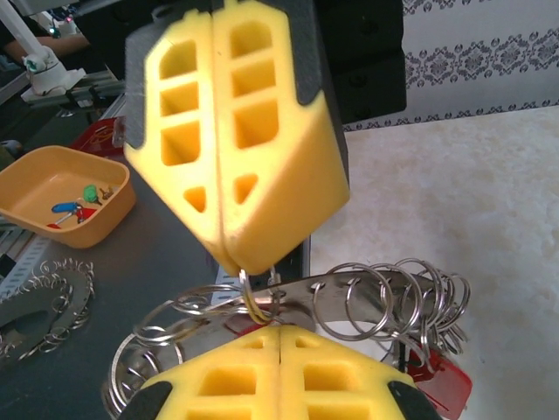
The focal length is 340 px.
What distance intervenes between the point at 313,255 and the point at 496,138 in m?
0.37

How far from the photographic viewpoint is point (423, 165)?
55.3 cm

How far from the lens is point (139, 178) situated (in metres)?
0.69

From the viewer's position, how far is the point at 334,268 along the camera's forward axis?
424mm

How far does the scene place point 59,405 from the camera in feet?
1.28

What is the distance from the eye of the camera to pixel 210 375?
69mm

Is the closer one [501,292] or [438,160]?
[501,292]

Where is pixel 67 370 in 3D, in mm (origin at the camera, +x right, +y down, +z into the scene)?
(-262, 193, 420)

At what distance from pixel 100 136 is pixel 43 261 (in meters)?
0.39

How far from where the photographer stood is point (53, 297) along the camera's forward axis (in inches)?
19.65

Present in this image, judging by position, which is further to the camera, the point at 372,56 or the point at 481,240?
the point at 481,240

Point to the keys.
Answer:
(440, 377)

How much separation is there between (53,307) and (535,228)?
0.66 m

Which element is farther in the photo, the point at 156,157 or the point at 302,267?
the point at 302,267

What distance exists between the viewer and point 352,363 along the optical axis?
7.0 cm

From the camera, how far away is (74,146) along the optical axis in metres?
0.83

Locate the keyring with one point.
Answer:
(383, 302)

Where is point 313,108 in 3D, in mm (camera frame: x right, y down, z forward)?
(7, -22, 72)

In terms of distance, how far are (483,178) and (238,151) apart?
53.5 centimetres
